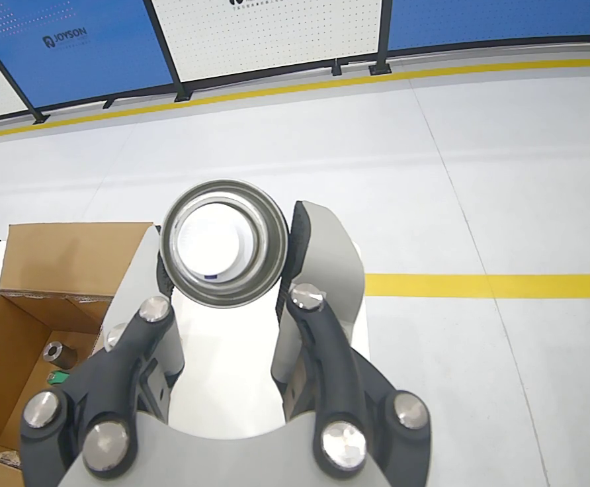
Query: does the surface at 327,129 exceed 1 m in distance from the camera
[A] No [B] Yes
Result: B
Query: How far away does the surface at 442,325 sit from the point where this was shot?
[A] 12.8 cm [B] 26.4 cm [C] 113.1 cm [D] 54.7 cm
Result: C
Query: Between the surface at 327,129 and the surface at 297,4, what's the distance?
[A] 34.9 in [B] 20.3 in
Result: A
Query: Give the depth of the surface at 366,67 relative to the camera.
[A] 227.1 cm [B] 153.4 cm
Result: A
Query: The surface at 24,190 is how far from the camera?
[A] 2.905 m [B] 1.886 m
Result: B
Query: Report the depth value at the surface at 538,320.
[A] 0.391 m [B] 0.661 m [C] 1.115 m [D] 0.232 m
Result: C
